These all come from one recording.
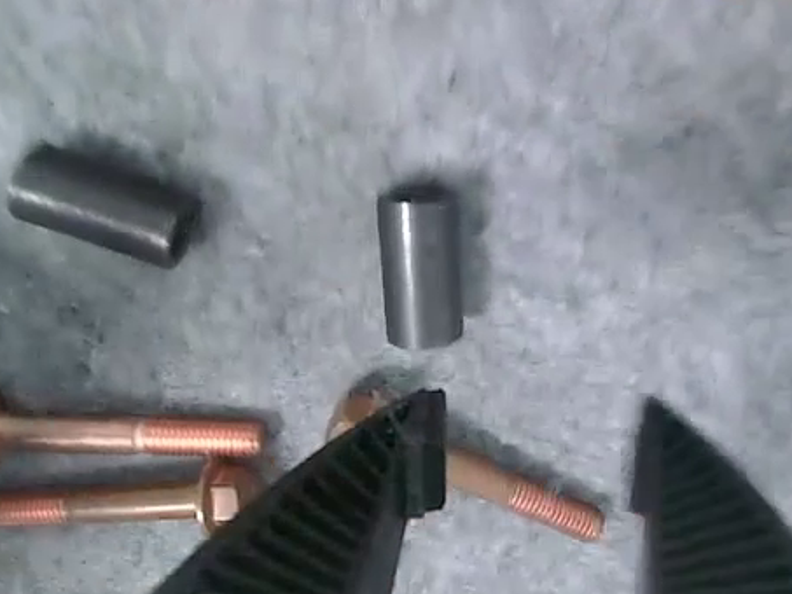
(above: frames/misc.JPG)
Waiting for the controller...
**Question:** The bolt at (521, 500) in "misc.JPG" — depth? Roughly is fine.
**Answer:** 20 centimetres

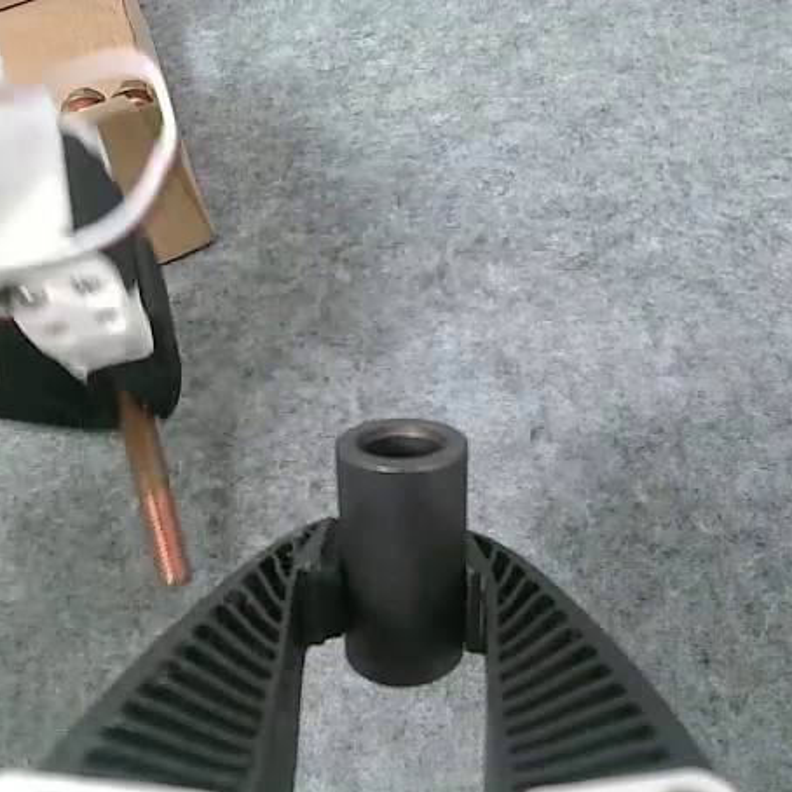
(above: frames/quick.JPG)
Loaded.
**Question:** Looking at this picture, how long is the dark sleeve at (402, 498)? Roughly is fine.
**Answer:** 4 centimetres

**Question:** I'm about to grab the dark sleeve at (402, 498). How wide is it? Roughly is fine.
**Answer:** 2 centimetres

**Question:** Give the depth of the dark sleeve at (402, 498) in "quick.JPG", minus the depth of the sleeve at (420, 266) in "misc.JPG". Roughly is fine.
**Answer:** -6 centimetres

